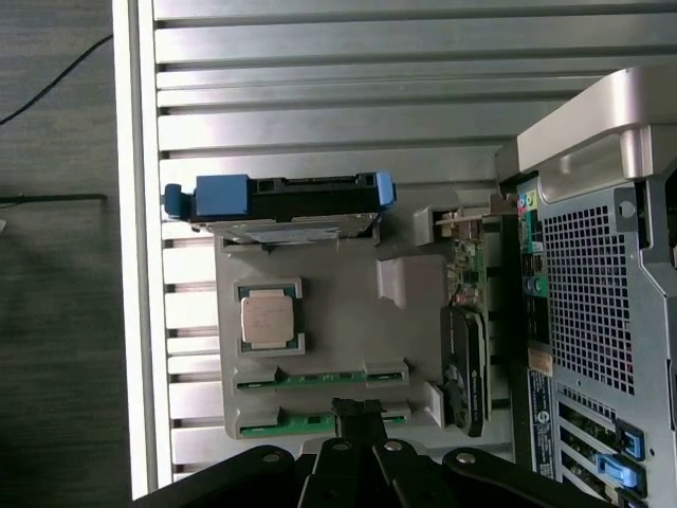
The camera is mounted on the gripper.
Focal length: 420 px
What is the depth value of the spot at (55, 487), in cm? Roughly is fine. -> 118 cm
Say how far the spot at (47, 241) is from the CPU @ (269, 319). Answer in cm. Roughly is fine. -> 118 cm
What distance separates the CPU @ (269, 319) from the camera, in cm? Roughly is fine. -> 35 cm
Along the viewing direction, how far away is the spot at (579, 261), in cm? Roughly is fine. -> 28 cm
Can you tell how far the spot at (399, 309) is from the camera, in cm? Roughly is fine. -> 37 cm
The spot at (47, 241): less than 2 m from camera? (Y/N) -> Y
